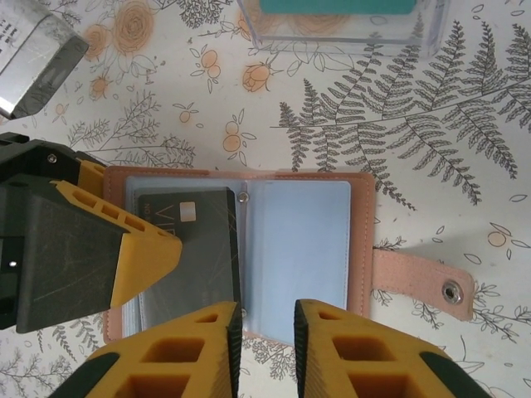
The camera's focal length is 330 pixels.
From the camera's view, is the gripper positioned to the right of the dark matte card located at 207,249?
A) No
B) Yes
B

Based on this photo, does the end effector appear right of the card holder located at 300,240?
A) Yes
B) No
B

